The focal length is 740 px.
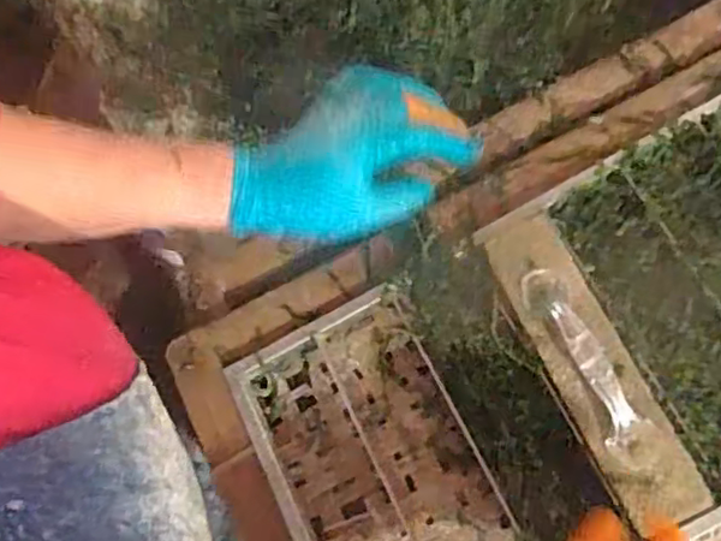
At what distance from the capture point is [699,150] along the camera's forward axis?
51.4cm

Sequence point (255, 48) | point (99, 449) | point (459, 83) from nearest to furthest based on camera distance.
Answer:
1. point (99, 449)
2. point (459, 83)
3. point (255, 48)

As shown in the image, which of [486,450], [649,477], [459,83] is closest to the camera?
[649,477]

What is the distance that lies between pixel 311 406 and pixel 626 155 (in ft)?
0.969

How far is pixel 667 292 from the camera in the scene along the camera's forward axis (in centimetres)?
49.3

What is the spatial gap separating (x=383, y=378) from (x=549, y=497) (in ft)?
0.474

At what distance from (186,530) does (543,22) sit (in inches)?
19.39

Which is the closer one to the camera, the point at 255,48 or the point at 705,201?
the point at 705,201

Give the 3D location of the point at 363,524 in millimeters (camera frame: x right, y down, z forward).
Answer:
(2, 180, 521)

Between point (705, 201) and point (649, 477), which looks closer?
point (649, 477)

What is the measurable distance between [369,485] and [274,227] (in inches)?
7.78

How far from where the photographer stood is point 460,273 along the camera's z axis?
1.721ft

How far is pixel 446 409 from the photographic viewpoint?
0.528 m

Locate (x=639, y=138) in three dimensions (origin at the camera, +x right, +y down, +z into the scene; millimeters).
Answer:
(203, -96, 528)

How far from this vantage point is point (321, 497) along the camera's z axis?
531 mm

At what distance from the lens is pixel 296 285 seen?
57.1 centimetres

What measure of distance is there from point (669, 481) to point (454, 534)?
148 millimetres

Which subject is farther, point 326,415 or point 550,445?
point 326,415

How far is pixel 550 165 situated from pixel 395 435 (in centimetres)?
23.0

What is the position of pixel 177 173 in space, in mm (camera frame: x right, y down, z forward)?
(-113, -60, 460)

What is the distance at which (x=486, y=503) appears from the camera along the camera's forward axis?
1.664 ft

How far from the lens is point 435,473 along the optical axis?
20.42 inches

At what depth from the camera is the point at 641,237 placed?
509 millimetres
